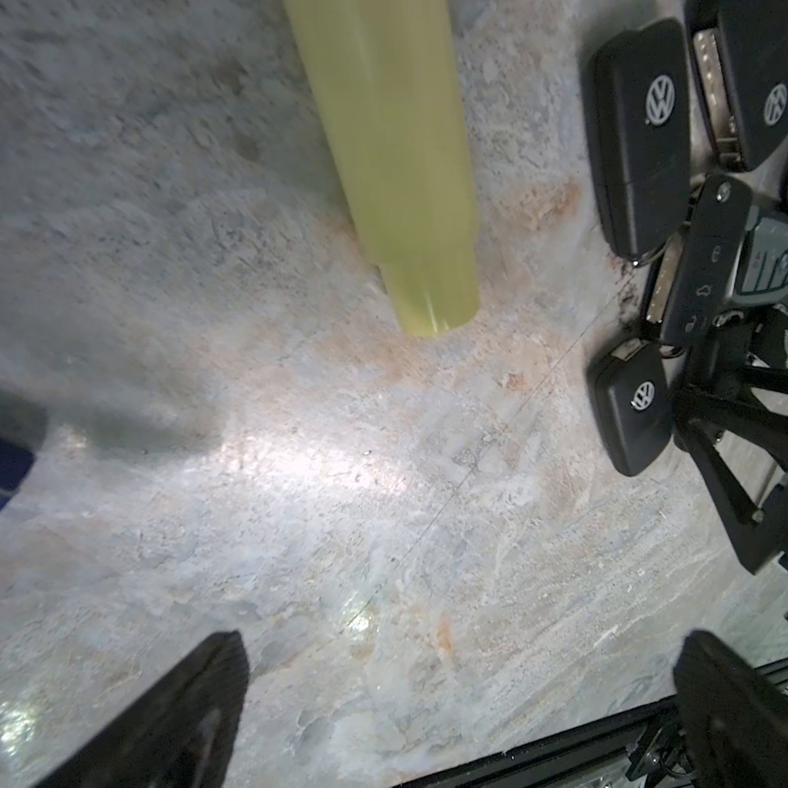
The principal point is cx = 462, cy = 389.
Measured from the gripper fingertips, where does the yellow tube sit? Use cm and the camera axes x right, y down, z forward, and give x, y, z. (-1.5, -11.3, -1.2)
